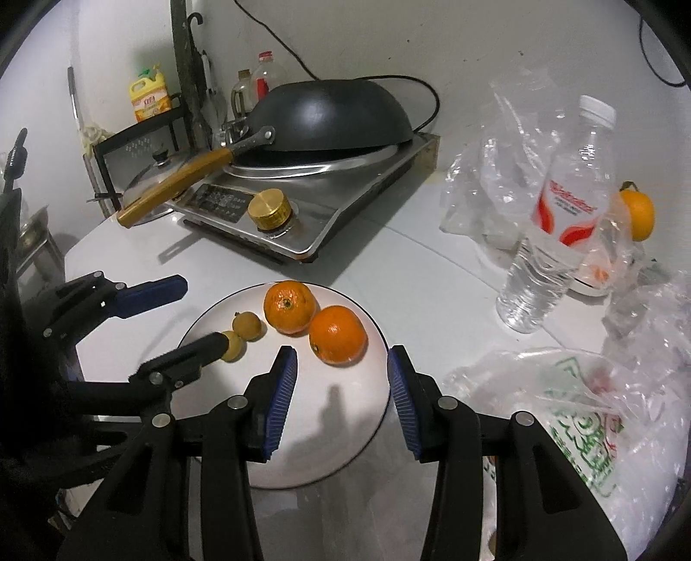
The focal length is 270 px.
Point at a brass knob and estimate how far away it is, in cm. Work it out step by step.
Location: (270, 209)
Opposite edges: (251, 218), (288, 200)
Span in pixels = √((288 - 251)² + (218 - 200)²) = 41 px
True span ≈ 3.7 cm
Depth = focal length · true span / span in pixels = 270 · 3.7 / 41 = 24.4 cm
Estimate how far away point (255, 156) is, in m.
0.332
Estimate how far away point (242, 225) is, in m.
0.259
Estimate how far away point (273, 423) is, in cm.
7.6
